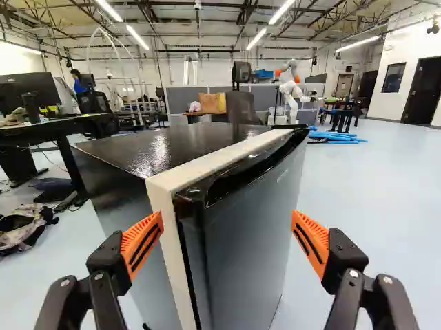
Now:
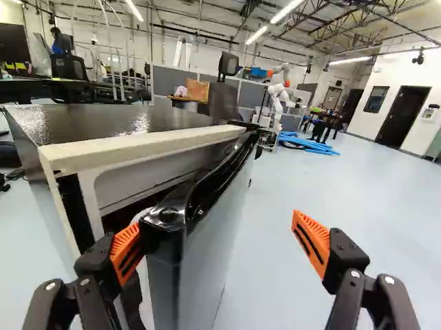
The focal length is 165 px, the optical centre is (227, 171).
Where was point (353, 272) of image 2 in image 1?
on the gripper
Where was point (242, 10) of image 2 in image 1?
[238, 18]
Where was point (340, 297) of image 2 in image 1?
on the gripper
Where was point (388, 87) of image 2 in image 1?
[404, 63]
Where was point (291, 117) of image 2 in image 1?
[307, 112]
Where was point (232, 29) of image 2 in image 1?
[231, 39]
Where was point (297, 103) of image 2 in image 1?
[312, 96]
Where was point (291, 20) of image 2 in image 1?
[289, 17]
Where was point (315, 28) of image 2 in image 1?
[315, 19]
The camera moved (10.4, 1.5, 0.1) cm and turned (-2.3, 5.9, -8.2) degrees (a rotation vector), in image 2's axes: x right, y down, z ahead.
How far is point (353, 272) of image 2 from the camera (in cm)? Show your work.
Same point in image 1: it moves with the camera, so can't triangulate
Depth by eye ≈ 10.1 cm
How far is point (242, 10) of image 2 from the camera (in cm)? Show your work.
Same point in image 1: (238, 18)
Lens distortion: small
Corrected for the turn = (238, 18) rotated by (2.3, -5.9, 8.2) degrees = (244, 9)
Parallax in x = 244 − 242 = 2 px, too small to triangulate
Depth by eye ≈ 600.1 cm
